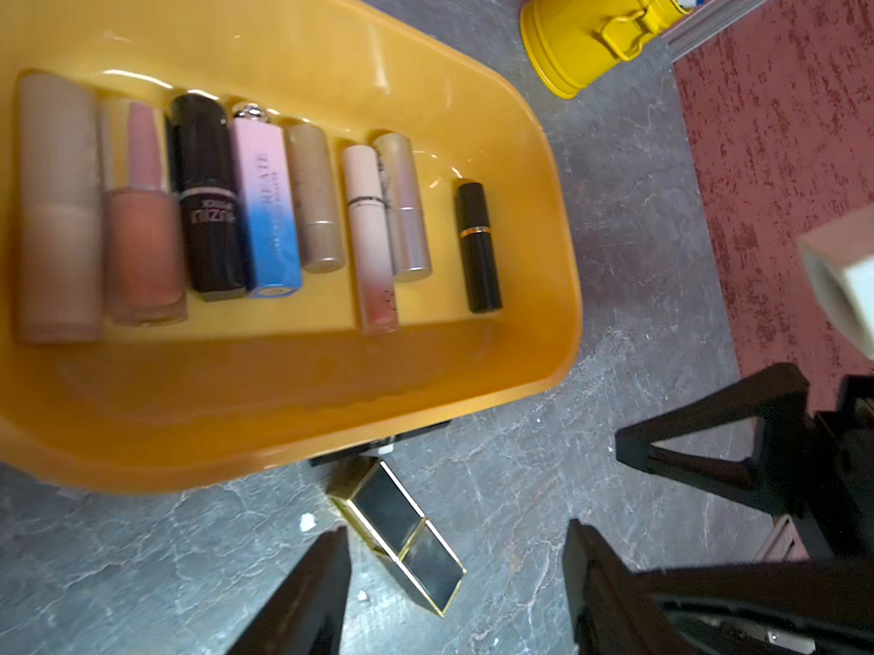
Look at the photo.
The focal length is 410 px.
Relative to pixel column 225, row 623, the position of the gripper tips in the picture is higher.
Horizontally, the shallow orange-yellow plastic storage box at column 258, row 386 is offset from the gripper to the left.
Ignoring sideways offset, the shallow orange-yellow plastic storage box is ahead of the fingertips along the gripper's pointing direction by 8.2 cm.
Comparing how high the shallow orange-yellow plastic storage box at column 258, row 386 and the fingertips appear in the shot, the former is higher.
